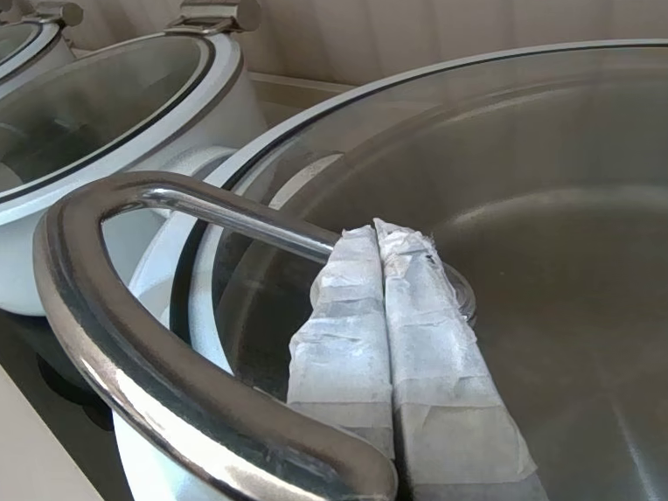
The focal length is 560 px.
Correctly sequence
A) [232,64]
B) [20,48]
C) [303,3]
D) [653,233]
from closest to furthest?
[653,233], [232,64], [303,3], [20,48]

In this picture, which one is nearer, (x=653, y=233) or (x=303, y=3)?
(x=653, y=233)

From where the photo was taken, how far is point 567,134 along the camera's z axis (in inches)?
11.65

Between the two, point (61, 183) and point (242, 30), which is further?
point (242, 30)

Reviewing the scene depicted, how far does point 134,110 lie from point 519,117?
421 millimetres

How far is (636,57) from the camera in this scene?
28.3 cm

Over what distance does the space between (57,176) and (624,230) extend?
365 millimetres

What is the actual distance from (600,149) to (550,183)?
0.03 meters

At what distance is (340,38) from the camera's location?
22.81 inches

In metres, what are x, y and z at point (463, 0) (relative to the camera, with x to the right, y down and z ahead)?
(0.105, -0.202, 0.459)

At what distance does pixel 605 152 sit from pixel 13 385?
43.8 cm

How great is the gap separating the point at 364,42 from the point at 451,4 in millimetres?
113

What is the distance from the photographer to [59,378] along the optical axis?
1.372 ft

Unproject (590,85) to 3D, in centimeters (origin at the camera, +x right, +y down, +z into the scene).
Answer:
(13.1, -8.4, 28.7)

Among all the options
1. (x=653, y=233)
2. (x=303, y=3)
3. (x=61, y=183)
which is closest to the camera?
(x=653, y=233)

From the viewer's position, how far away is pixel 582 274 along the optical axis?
0.29m

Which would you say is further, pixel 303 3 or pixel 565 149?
pixel 303 3

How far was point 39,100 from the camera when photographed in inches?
23.09

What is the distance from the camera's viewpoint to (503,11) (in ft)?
1.44

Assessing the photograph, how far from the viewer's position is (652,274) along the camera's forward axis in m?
0.28

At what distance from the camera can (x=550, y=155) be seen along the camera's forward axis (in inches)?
11.83

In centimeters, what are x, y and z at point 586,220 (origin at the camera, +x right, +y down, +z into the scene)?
(13.4, -1.6, 29.7)

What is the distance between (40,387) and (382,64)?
0.42 meters
